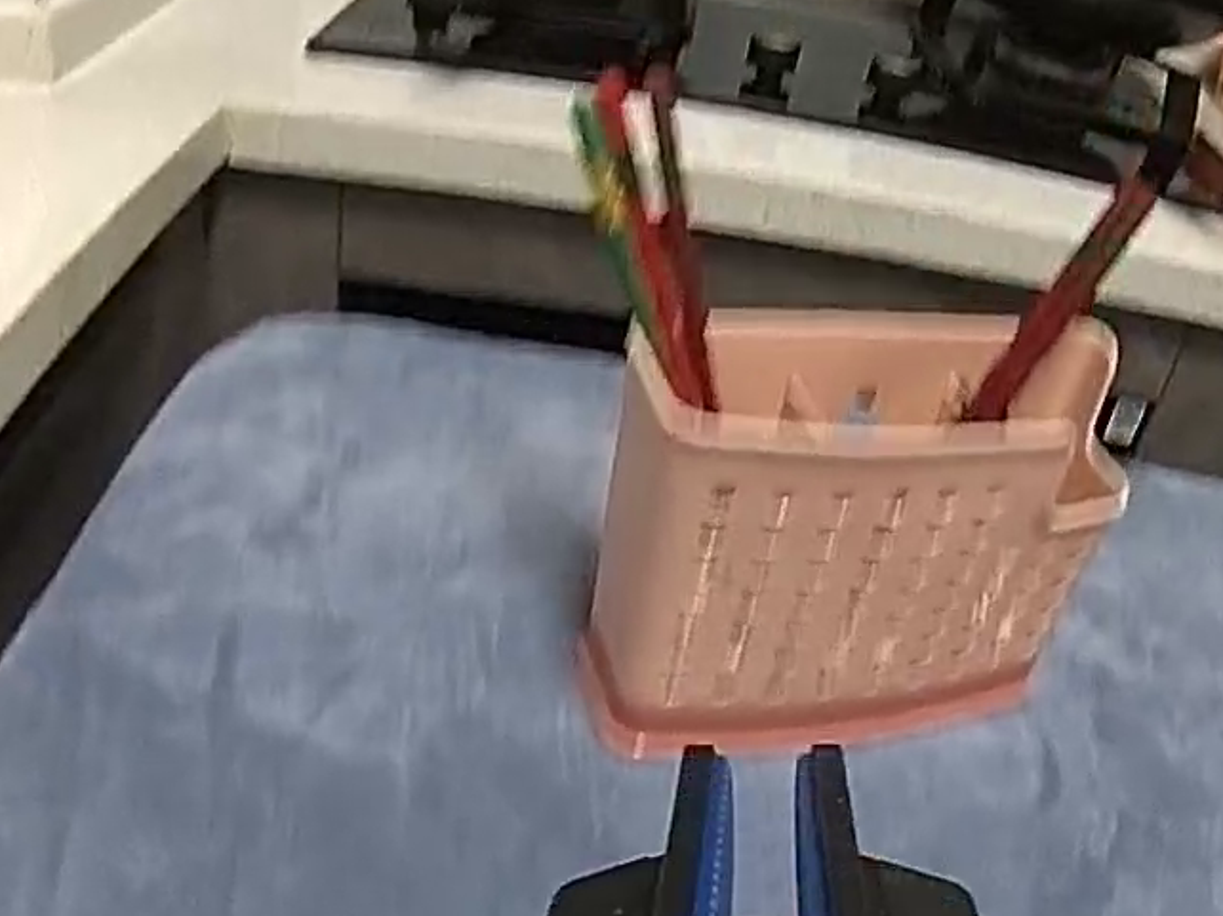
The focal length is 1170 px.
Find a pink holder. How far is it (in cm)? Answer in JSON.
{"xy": [827, 555], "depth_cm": 37.1}
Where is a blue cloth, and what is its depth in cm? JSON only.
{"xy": [277, 779], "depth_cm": 36.2}
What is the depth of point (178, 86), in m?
0.66
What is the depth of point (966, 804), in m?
0.42
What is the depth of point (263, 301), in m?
0.75
